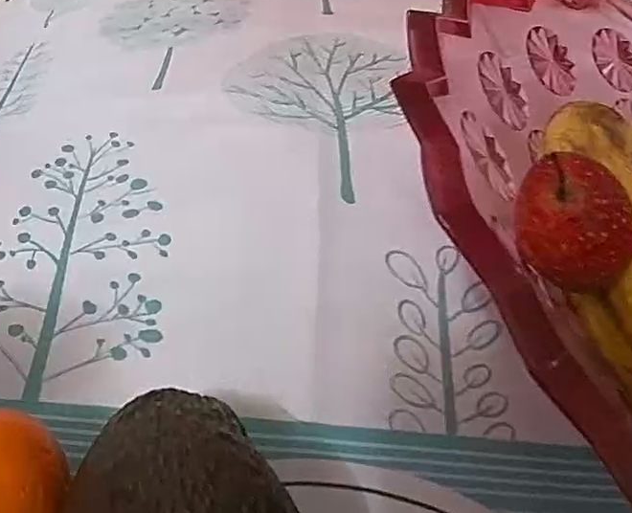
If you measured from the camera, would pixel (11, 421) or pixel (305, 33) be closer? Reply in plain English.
Closer: pixel (11, 421)
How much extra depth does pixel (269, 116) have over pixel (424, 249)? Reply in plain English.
Estimated 4 cm.
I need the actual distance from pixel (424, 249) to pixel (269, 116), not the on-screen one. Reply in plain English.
That's roughly 9 cm.
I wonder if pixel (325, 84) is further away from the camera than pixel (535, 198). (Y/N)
Y
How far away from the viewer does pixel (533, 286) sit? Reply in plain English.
Maybe 11 cm.
